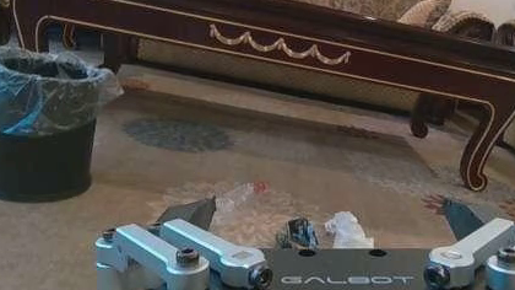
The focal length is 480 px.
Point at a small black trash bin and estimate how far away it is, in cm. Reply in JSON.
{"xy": [36, 100], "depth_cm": 93.5}
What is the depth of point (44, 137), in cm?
95.7
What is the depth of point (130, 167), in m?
1.277
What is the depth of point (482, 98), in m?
1.625
